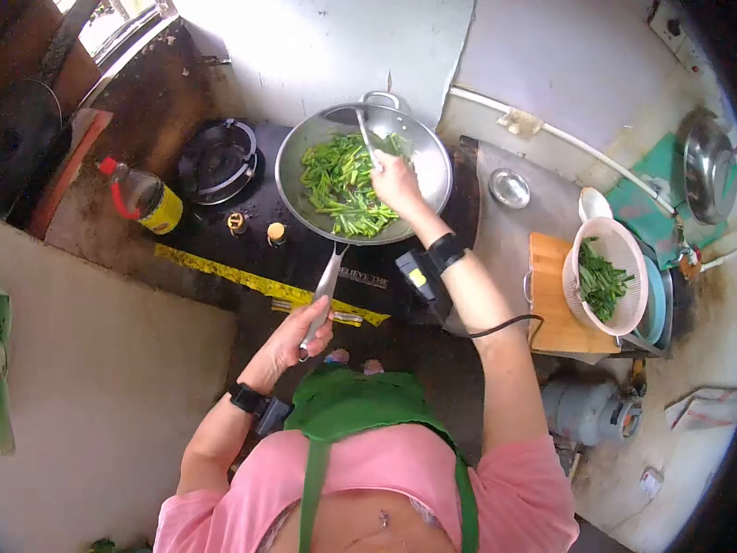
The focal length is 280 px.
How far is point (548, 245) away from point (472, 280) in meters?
0.438

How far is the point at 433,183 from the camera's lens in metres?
0.564

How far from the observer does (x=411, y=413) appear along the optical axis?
1.674 ft

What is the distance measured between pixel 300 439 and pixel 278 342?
0.179 meters

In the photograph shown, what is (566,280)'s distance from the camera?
52.9 cm

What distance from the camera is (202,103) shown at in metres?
0.599

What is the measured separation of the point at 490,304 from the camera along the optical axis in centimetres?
33.3

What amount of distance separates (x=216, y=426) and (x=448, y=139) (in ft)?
2.754

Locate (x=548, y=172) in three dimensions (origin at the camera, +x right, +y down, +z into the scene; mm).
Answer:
(566, -312, 702)

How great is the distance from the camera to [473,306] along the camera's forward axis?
0.333 metres

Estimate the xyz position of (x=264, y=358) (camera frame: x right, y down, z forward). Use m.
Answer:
(-0.147, 0.119, 0.376)

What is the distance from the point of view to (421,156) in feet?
1.879

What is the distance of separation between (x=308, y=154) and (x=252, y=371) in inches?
18.07

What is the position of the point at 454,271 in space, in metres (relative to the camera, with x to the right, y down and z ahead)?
(0.106, -0.006, 0.335)

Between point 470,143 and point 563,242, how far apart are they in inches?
14.51

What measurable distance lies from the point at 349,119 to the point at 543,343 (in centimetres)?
68.5

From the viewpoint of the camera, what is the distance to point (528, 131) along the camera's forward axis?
55.4 cm

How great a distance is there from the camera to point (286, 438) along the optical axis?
23.7 centimetres
